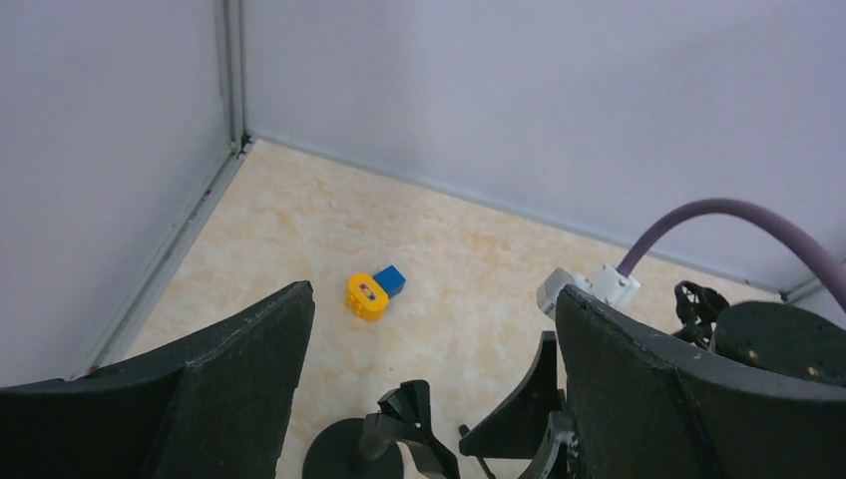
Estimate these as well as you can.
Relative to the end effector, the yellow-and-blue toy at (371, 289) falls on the left.
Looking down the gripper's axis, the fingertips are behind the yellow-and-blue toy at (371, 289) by 9.7 in.
